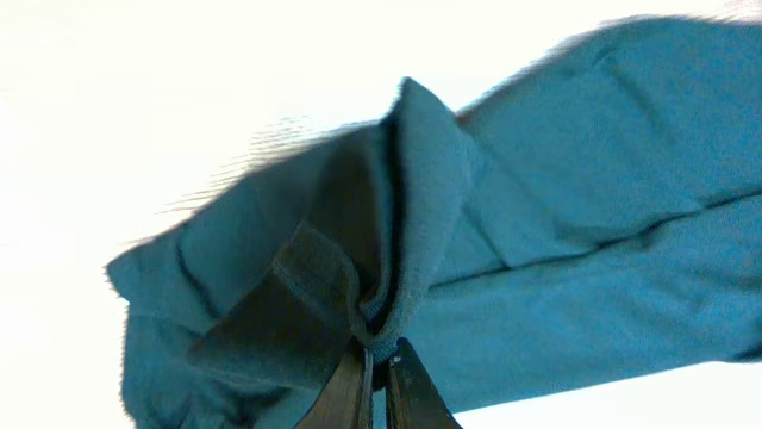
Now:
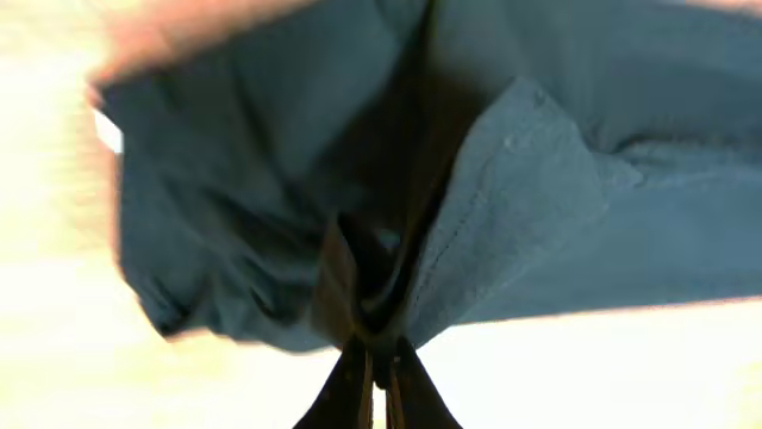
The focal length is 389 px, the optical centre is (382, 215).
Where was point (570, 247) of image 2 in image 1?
[495, 337]
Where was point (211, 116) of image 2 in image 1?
[217, 254]
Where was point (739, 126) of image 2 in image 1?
[598, 235]
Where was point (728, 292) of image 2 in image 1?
[640, 369]
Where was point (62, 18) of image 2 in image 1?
[128, 200]
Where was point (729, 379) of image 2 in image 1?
out of view
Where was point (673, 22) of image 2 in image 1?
[527, 172]
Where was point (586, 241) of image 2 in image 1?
[506, 331]
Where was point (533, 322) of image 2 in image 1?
[481, 408]
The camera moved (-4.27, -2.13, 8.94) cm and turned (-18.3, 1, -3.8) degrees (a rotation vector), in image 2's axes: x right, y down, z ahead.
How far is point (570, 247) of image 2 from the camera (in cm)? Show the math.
Same point in image 1: (495, 337)
Lens distortion: small
Without the rotation = (495, 337) rotated by (18.3, -1, 3.8) degrees = (479, 215)
Disparity in x = 479 - 570 = -91 px
Pixels from centre = 479 - 382 = 97 px
Depth = (focal length · move right - pixels from centre · move ahead) / disparity = (389 · (-4.27) - 97 · 8.94) / (-91) = (-1661.03 - 867.18) / (-91) = -2528.21 / (-91) = 27.8 cm
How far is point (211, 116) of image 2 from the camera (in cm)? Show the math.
Same point in image 1: (217, 254)
Lens distortion: small
Without the rotation = (217, 254) rotated by (18.3, -1, 3.8) degrees = (207, 116)
Disparity in x = 207 - 211 = -4 px, too small to triangulate
Estimated depth ≈ 22.2 cm
